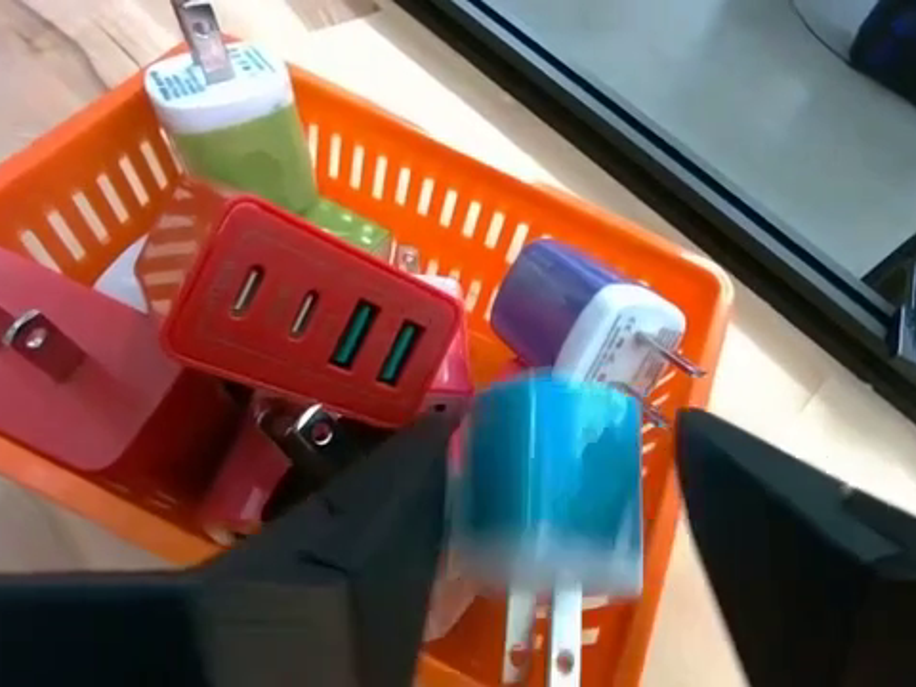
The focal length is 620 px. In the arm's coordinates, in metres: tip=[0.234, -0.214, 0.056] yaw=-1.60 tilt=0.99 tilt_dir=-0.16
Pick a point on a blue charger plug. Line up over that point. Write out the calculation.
Blue charger plug: at (550, 485)
Where the gripper would land: (578, 451)
Offset right in the picture: about -0.005 m
Offset up in the picture: about -0.006 m
Picture right, in the arm's axes = (cos(yaw), sin(yaw)) = (cos(-1.60), sin(-1.60)) = (-0.029, -1.000)
Picture up, in the arm's axes = (-sin(yaw), cos(yaw)) = (1.000, -0.029)
Move = offset right * picture right + offset up * picture up = -0.005 * (-0.029, -1.000) + (-0.006) * (1.000, -0.029) = (-0.006, 0.005) m
Goal = tip + move = (0.234, -0.214) + (-0.006, 0.005) = (0.228, -0.209) m
Length of the move = sqrt((-0.006)^2 + 0.005^2) = 0.008 m
Lined up before the move (within 0.02 m)? 0.008 < 0.02, so yes
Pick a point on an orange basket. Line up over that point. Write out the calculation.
Orange basket: at (65, 182)
Where the gripper would land: (578, 451)
Offset right in the picture: about -0.110 m
Offset up in the picture: about 0.059 m
Picture right, in the arm's axes = (cos(yaw), sin(yaw)) = (cos(-1.60), sin(-1.60)) = (-0.029, -1.000)
Picture up, in the arm's axes = (-sin(yaw), cos(yaw)) = (1.000, -0.029)
Move = offset right * picture right + offset up * picture up = -0.110 * (-0.029, -1.000) + 0.059 * (1.000, -0.029) = (0.062, 0.108) m
Goal = tip + move = (0.234, -0.214) + (0.062, 0.108) = (0.296, -0.106) m
Length of the move = sqrt(0.062^2 + 0.108^2) = 0.125 m
Lined up before the move (within 0.02 m)? 0.125 >= 0.02, so no
